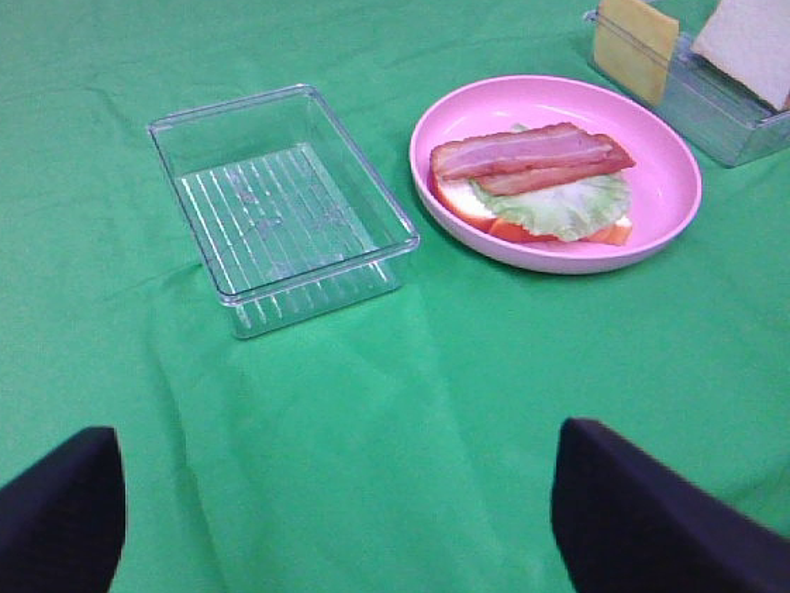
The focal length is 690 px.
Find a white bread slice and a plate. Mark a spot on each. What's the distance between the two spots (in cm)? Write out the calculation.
White bread slice: at (744, 38), depth ~ 61.6 cm
Plate: at (494, 104), depth ~ 58.3 cm
Offset across the image ~ 23.5 cm
Depth offset = 61.6 - 58.3 = 3.3 cm
Total distance = sqrt(offset across the image**2 + depth offset**2) = sqrt(23.5**2 + 3.3**2) = 23.7 cm
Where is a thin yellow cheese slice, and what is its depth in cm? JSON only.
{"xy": [635, 41], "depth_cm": 59.6}
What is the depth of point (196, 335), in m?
0.45
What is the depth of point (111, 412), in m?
0.41
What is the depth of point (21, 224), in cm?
51.1
